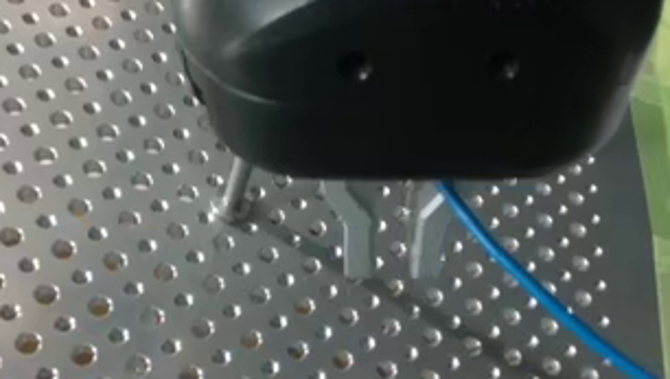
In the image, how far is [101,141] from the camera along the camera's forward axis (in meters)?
0.30

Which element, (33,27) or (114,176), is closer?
(114,176)

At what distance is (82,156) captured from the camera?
291mm

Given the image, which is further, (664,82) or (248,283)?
(664,82)

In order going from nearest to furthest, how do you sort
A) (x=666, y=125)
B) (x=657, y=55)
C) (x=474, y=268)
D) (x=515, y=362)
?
(x=515, y=362) < (x=474, y=268) < (x=666, y=125) < (x=657, y=55)

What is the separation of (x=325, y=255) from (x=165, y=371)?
87 mm

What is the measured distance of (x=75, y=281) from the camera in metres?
0.27

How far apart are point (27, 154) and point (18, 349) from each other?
0.08 m

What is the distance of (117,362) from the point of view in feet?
0.83

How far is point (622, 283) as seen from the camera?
0.34m

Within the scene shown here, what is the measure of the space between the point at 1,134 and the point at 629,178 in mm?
327

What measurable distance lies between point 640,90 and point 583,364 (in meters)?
0.20

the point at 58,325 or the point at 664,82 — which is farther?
the point at 664,82

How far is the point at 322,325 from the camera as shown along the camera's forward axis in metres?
0.28

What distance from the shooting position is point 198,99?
1.047 ft

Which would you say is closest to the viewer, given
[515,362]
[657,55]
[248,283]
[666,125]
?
[248,283]

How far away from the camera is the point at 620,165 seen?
15.28 inches

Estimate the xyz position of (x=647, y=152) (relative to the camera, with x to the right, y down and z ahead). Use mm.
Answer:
(187, -22, 400)

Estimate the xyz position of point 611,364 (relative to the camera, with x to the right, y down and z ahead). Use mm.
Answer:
(134, 85, 317)

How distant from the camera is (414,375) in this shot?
0.933 ft

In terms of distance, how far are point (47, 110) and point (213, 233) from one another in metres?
0.09

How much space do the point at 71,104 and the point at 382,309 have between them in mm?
167

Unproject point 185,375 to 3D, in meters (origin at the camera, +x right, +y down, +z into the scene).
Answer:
(-0.059, 0.073, 0.257)
